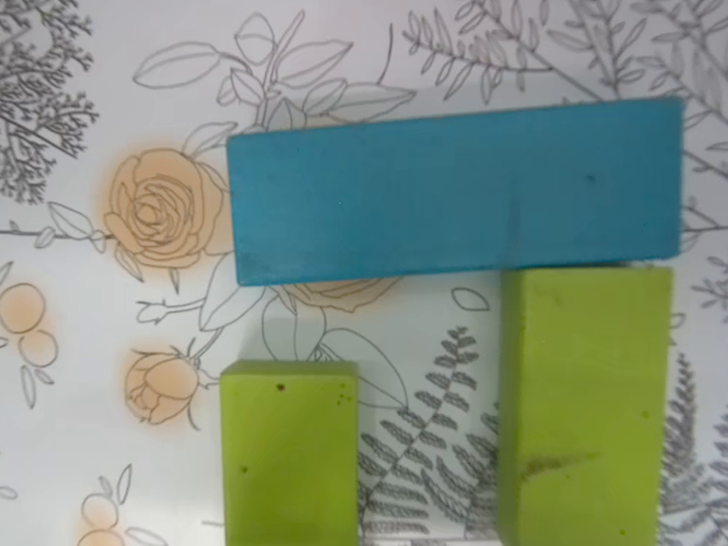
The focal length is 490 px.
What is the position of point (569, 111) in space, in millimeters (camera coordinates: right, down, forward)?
(39, -28, 103)

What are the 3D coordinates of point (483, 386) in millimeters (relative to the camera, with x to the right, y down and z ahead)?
(28, 25, 117)

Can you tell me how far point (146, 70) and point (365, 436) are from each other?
95 millimetres

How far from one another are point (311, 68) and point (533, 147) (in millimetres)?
51

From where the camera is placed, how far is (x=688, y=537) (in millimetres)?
119

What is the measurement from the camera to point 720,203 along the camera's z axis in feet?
0.390

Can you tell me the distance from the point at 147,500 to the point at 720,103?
157 millimetres

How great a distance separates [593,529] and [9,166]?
15.2 cm

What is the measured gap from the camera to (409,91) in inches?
4.59

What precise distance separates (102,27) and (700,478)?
0.556 feet

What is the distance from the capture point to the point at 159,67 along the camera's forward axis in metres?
0.115

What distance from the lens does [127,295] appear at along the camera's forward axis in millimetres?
115

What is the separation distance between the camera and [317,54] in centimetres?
11.6

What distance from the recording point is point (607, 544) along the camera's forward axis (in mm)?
103

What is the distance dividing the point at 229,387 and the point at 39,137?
72 millimetres

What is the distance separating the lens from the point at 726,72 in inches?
4.68

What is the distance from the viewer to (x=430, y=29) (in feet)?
0.382

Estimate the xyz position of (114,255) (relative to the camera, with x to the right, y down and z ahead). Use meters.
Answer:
(-0.060, -0.004, 0.114)
